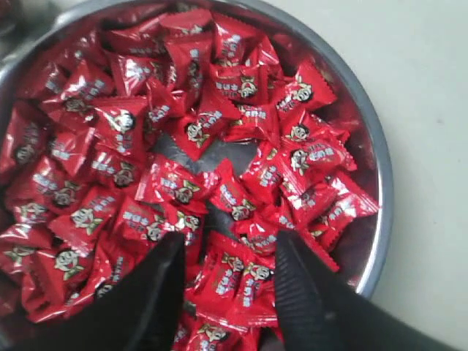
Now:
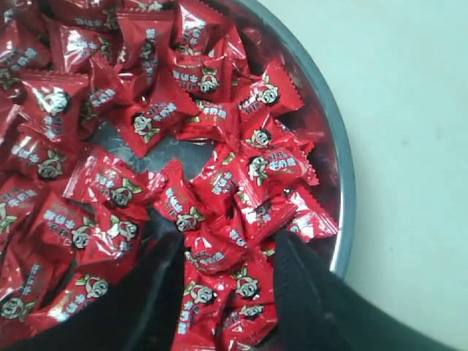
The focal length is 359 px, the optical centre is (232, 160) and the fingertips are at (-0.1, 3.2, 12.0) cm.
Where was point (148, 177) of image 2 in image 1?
[203, 177]
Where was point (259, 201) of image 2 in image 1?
[303, 189]
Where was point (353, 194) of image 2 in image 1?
[390, 175]
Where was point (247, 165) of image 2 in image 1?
[289, 158]
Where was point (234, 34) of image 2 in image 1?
[266, 42]
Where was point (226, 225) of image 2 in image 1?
[275, 212]
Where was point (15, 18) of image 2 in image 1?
[84, 57]
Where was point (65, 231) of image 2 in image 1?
[141, 227]
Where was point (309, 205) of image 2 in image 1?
[350, 188]
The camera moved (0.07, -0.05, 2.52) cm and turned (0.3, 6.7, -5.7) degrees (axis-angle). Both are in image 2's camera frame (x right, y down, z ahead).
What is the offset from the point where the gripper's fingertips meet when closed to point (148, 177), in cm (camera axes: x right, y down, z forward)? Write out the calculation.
Match in image 1: (203, 177)
Lens distortion: small
With the camera's turn undone = (203, 177) rotated by (-0.3, -6.7, 5.7) degrees = (159, 174)
Shift in x = 159 - 148 = 11 px
Pixels from centre = 159 - 232 = -73 px
Depth = (focal length × move right - pixels from centre × move ahead) / shift = (359 × 0.07 - (-73) × 2.52) / 11 = (25.13 - (-183.96)) / 11 = 209.09 / 11 = 19.0 cm
Right of the camera = (x - centre x) × depth / focal length = (148 - 232) × 19.0 / 359 = -4.4 cm
Down from the camera = (y - centre y) × depth / focal length = (177 - 160) × 19.0 / 359 = 0.9 cm
From the fingertips = (right, down, depth) - fingertips = (-4.4, 0.9, 19.0) - (-0.1, 3.2, 12.0) = (-4.3, -2.3, 7.0) cm
Would the fingertips close on that exact spot? no
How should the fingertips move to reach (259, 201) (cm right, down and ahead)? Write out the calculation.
Match in image 1: (303, 189)
Lens distortion: small
With the camera's turn undone = (303, 189) rotated by (-0.3, -6.7, 5.7) degrees = (257, 195)
Shift in y = 195 - 201 = -6 px, too small to triangulate
Depth ≈ 17.5 cm
Right of the camera = (x - centre x) × depth / focal length = (259 - 232) × 17.5 / 359 = 1.3 cm
Down from the camera = (y - centre y) × depth / focal length = (201 - 160) × 17.5 / 359 = 2.0 cm
From the fingertips = (right, down, depth) - fingertips = (1.3, 2.0, 17.5) - (-0.1, 3.2, 12.0) = (1.4, -1.2, 5.5) cm
Would the fingertips close on that exact spot? no
